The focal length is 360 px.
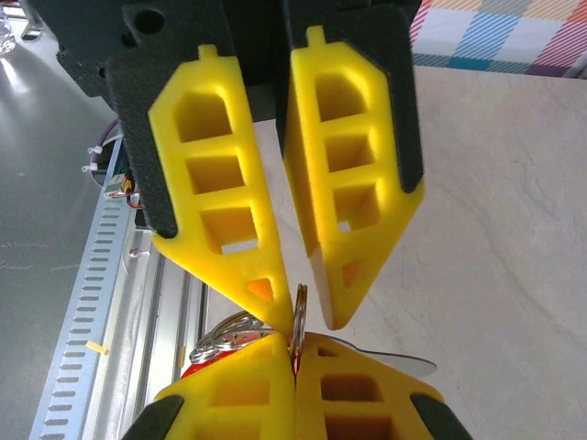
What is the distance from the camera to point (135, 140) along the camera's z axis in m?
0.070

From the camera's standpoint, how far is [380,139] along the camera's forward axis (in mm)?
76

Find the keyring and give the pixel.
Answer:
(301, 306)

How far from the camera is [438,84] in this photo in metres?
0.626

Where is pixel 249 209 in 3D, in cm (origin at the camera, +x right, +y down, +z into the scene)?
(-0.8, -0.2, 7.5)

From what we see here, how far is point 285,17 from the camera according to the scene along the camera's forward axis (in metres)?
0.073

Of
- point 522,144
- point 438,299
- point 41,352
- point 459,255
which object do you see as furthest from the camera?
point 522,144

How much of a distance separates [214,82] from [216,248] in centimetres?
3.4

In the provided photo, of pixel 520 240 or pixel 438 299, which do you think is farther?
pixel 520 240

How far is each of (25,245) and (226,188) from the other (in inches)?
16.08

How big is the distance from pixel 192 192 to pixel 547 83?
82.0 cm

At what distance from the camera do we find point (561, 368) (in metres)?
0.384

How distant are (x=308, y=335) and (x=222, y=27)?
0.238 feet

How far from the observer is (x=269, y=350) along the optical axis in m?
0.082

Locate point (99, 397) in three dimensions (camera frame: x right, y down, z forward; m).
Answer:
(-0.170, 0.158, 0.320)

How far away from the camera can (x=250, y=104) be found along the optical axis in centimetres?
11.9

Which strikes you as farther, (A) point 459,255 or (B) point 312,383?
(A) point 459,255

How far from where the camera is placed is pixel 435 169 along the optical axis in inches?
20.33
